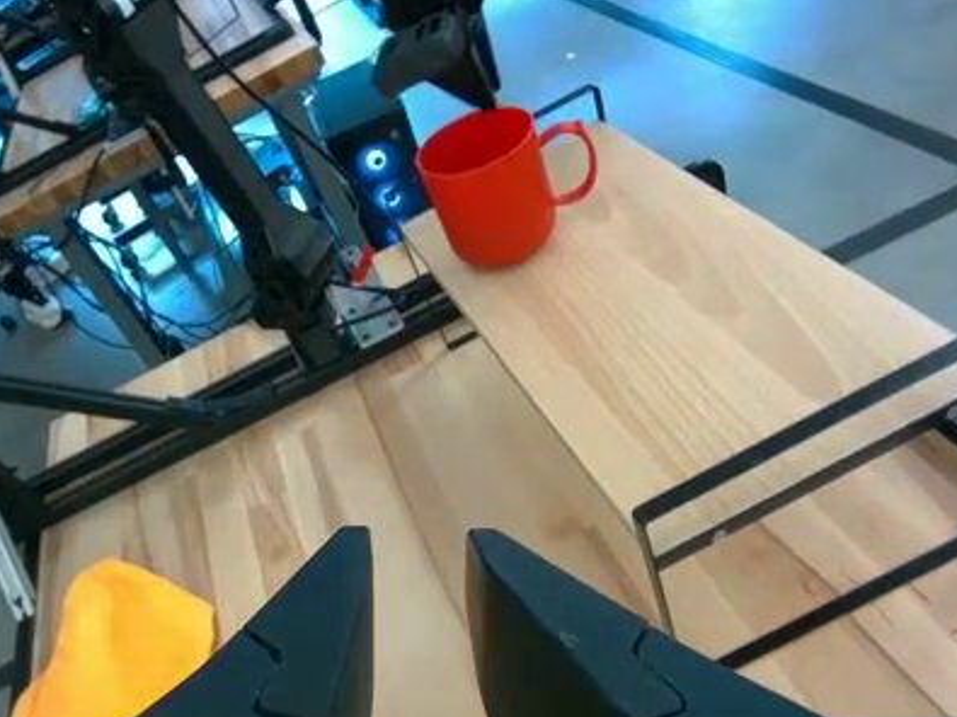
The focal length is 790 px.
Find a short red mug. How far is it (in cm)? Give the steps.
Location: (480, 161)
Endpoints: (480, 111), (545, 241)
Span in the image = √((545 − 480)² + (241 − 111)²) = 145 px
Physical span ≈ 10.5 cm
Distance from the camera = focal length × physical span ÷ span in the image = 790 × 10.5 ÷ 145 = 57.2 cm
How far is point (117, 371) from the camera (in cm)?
253.3
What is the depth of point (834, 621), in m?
0.478
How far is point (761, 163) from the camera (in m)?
2.226
